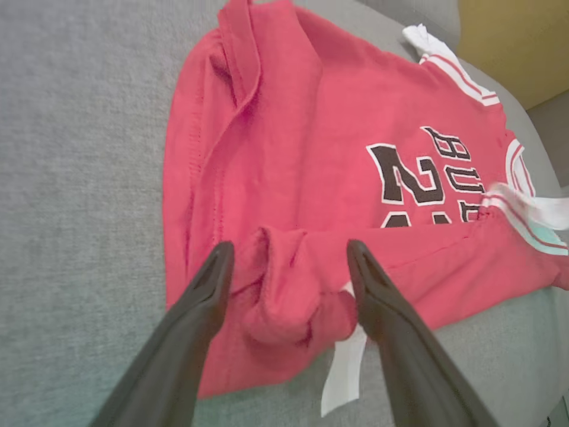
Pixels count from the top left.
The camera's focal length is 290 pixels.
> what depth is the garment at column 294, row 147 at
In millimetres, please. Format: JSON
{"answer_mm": 148}
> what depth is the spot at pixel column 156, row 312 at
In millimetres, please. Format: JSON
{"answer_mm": 114}
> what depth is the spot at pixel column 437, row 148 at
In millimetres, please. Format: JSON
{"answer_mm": 252}
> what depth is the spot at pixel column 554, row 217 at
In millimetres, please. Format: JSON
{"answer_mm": 254}
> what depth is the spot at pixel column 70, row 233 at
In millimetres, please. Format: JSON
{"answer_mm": 108}
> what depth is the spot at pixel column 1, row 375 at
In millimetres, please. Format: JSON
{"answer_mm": 87}
